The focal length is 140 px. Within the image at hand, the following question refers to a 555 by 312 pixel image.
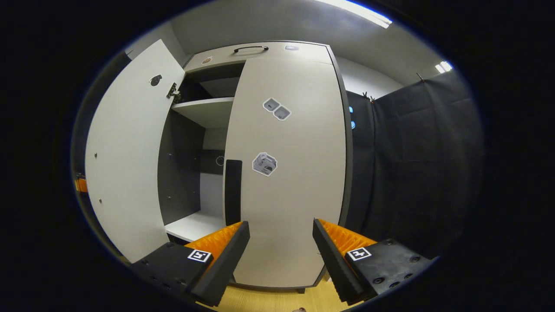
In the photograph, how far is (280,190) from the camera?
0.25m

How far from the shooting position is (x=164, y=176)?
0.32 meters

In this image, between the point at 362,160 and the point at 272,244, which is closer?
the point at 272,244

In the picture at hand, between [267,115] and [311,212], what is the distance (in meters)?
0.24

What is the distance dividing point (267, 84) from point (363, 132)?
92.6 cm

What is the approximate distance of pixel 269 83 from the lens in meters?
0.28

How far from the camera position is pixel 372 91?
0.99 metres

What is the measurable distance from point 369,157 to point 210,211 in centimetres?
110.1

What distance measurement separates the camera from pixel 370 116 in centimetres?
93.5

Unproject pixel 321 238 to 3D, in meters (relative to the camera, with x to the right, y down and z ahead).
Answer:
(0.041, 0.085, 0.107)

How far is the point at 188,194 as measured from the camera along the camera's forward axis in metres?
0.45

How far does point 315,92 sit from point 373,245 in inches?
12.71

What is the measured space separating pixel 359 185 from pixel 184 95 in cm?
114.0

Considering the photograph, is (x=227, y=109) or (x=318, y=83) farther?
(x=227, y=109)

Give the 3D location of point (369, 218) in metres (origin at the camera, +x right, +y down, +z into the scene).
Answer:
(0.715, 0.527, 0.821)

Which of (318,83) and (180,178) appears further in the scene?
(180,178)

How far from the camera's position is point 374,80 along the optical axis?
1.02m

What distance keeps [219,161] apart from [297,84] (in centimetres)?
44.4

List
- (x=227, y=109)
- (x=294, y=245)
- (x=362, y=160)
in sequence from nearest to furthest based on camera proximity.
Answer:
(x=294, y=245) → (x=227, y=109) → (x=362, y=160)

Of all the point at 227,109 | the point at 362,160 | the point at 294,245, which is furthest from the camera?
the point at 362,160

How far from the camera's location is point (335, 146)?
0.857ft

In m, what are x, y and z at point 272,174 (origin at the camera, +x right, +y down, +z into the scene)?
(-0.011, 0.032, 0.258)

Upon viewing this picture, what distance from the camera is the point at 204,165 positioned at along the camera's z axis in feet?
1.77
